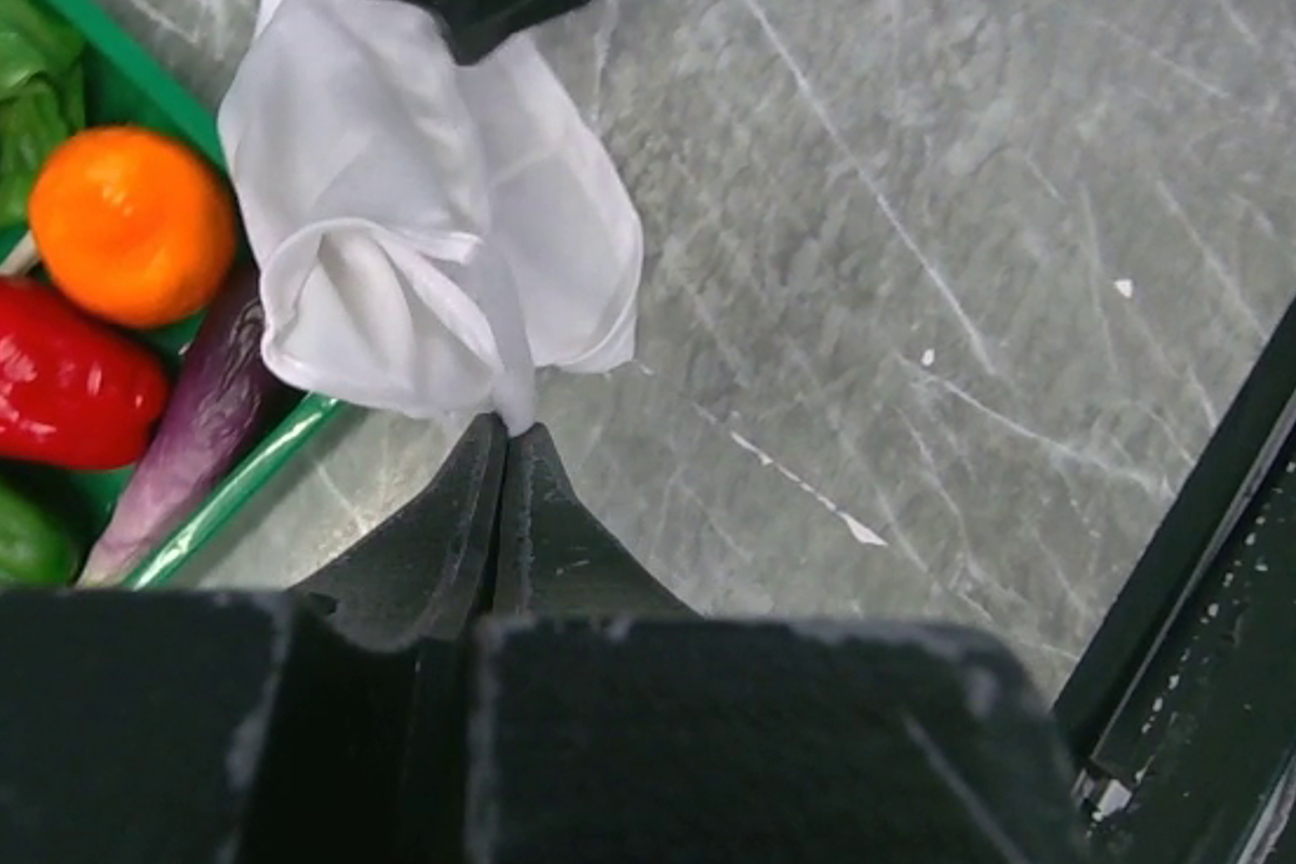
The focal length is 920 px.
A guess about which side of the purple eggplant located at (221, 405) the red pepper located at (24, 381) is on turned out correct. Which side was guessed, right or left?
left
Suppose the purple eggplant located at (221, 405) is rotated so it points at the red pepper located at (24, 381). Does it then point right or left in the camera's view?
left
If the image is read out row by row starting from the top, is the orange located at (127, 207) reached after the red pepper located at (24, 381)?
no
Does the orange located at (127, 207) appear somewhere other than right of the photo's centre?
yes
